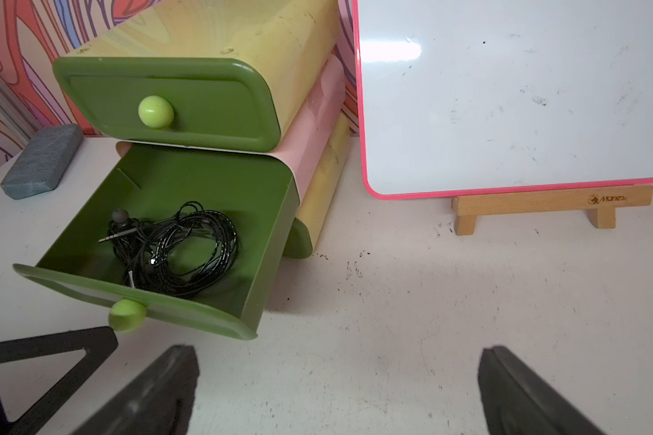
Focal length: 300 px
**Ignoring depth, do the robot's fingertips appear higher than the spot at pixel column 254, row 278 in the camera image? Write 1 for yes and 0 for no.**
0.

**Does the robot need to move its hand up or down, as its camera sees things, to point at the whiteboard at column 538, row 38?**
Up.

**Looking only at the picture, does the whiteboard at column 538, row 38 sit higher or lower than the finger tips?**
Higher.

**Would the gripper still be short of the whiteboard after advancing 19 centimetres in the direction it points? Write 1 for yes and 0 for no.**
1

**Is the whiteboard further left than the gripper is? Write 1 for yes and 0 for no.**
0

